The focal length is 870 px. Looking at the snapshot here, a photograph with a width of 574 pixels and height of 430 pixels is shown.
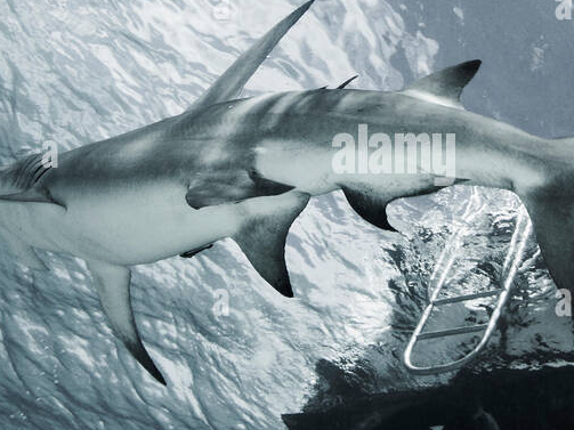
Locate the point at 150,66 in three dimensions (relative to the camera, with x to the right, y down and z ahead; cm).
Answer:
(-163, -181, 1083)

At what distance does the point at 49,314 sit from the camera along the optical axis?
1542cm

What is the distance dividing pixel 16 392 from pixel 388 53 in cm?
1258

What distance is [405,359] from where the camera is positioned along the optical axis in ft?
28.6

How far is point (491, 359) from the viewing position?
25.5 ft

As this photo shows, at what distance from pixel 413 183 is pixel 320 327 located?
9.13 meters

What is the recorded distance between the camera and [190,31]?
33.9 ft

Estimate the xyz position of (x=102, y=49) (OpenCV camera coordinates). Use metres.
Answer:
(-2.24, -2.05, 11.08)

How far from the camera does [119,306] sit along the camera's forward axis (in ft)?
18.0

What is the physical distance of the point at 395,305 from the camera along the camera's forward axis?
10758 millimetres

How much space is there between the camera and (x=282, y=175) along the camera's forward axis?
3.55 metres

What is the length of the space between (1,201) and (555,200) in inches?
121

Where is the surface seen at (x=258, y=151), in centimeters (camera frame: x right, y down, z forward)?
(-11, -26, 358)

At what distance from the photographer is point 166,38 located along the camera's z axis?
10.5 m

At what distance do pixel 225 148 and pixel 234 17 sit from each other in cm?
651

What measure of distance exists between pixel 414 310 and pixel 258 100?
7.08 meters

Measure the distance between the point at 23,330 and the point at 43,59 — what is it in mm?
6553

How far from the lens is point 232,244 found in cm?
1136
